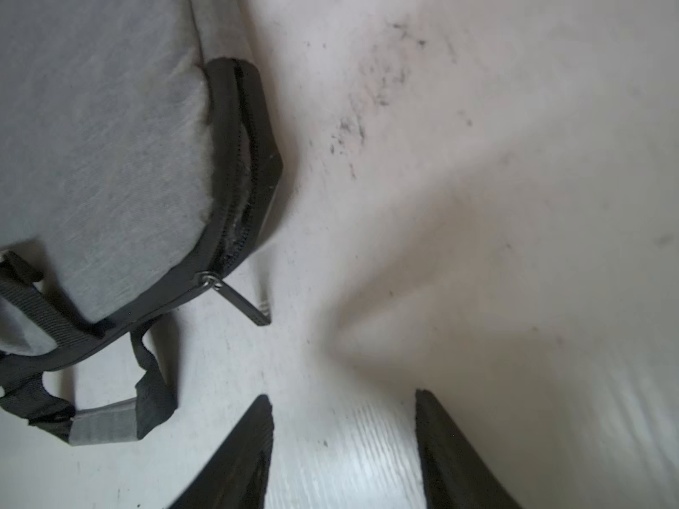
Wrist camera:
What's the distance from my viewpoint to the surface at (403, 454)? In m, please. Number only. 0.109
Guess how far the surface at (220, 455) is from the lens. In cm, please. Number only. 7.0
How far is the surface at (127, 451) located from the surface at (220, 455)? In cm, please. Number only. 18.0
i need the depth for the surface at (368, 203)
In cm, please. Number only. 11.4
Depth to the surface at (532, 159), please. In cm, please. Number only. 9.2
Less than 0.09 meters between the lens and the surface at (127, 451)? no
